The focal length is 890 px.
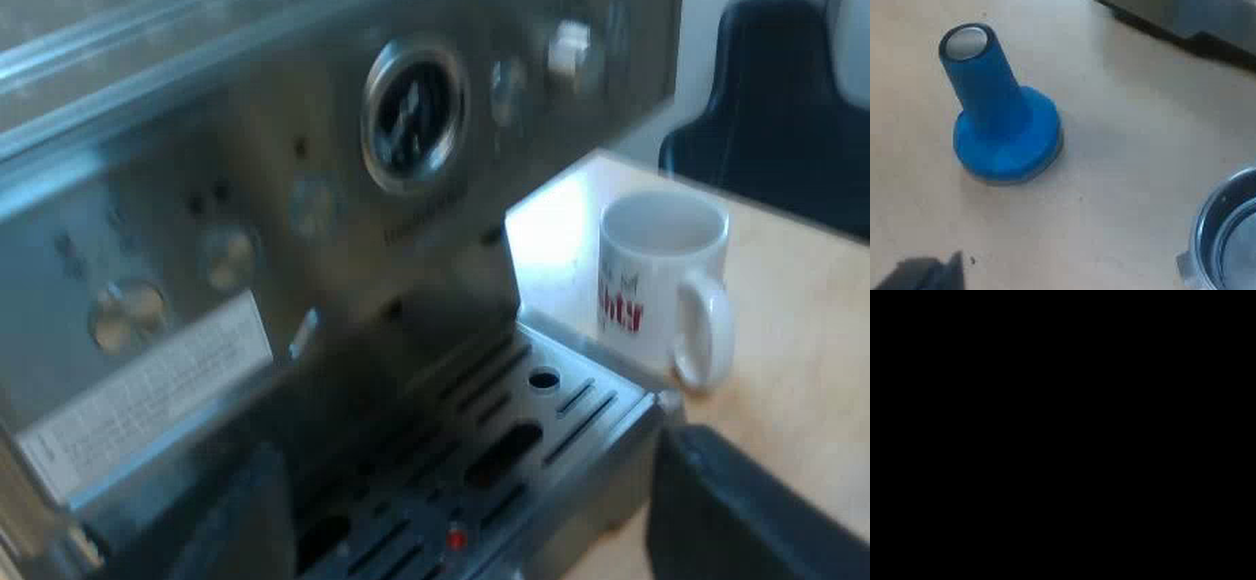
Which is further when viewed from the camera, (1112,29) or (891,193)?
(1112,29)

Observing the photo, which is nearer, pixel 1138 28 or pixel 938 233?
pixel 938 233

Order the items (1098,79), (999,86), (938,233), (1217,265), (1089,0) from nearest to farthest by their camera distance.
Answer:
(1217,265), (999,86), (938,233), (1098,79), (1089,0)

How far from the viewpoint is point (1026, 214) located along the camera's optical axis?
40.2 centimetres

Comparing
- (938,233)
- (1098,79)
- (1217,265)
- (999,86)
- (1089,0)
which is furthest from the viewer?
(1089,0)

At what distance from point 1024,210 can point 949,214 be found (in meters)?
0.04

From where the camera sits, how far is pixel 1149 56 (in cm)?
44.3

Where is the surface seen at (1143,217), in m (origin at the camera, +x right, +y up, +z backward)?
(0.035, -0.032, -0.386)

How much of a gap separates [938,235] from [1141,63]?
12.9 centimetres

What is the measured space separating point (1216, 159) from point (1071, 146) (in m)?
0.07

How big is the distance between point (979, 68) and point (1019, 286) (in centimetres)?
9.3

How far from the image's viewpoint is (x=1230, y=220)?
310 mm

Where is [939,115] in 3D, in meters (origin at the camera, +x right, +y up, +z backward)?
(-0.062, 0.015, -0.453)

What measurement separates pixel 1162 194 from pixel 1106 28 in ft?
0.36

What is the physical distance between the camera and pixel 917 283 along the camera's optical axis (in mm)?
106

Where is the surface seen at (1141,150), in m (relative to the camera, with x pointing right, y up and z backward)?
(0.036, -0.003, -0.408)

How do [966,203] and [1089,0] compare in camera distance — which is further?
[1089,0]

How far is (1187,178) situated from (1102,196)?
1.54 inches

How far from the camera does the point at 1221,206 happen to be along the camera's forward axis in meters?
0.30

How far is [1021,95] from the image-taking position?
401mm

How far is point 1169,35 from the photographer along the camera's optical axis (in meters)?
0.45

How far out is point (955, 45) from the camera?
37.7cm

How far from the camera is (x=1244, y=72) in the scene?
0.42 metres
